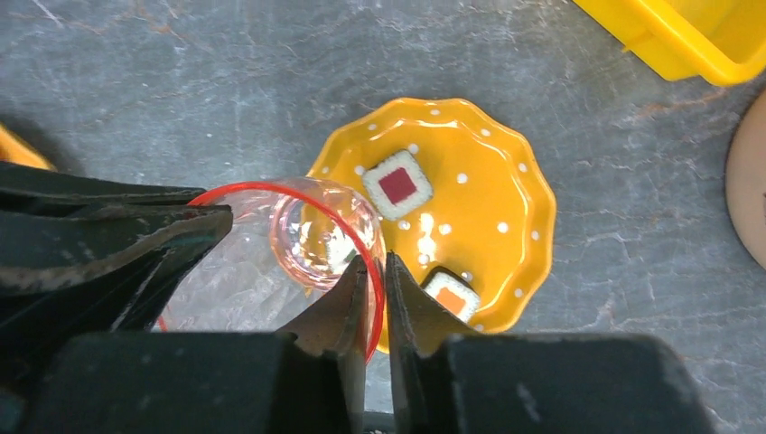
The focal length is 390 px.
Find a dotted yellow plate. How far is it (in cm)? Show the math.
Location: (477, 232)
Opposite edges: (372, 113), (544, 279)
Size in pixels = √((544 - 372)² + (279 - 113)²) = 239 px
Actual size ≈ 17.9 cm
Distance from the camera = focal length × actual size / size in pixels = 390 × 17.9 / 239 = 29.2 cm
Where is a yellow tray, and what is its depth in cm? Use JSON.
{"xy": [693, 36], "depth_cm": 24.1}
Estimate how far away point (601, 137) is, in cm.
30.9
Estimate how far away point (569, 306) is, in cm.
32.3
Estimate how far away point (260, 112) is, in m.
0.307
